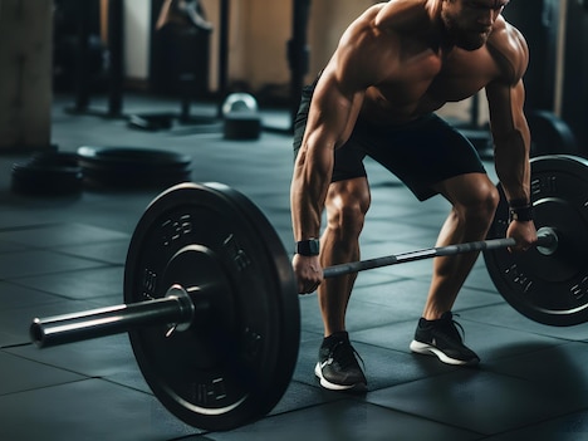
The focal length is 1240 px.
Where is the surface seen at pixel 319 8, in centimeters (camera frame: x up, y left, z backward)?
(181, -22, -1053)

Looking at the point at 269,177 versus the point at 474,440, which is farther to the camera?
the point at 269,177

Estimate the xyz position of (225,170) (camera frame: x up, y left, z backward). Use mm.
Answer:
(284, 387, -6998)

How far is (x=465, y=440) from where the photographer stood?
254cm

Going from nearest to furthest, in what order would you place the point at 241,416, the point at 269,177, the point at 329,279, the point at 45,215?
the point at 241,416, the point at 329,279, the point at 45,215, the point at 269,177

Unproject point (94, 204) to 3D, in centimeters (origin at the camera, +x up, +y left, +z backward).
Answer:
(8, 92, -571)

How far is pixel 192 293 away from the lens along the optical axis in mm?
2499

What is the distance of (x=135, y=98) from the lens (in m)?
11.4

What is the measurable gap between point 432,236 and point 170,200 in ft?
8.81

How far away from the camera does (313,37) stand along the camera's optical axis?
10.6m

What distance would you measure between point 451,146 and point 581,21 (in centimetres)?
494

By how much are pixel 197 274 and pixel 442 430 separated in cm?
62

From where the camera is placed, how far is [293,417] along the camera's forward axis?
2.68m

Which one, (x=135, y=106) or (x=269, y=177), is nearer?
(x=269, y=177)

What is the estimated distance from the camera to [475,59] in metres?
2.83

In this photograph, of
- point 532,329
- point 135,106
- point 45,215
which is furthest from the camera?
point 135,106

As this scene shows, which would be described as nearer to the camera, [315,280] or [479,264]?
[315,280]

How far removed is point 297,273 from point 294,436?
337mm

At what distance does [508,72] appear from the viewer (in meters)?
2.88

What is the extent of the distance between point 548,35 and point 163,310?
16.0 feet

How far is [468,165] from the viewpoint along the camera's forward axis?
303cm

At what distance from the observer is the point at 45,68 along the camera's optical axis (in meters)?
7.17

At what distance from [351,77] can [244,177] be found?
406 cm
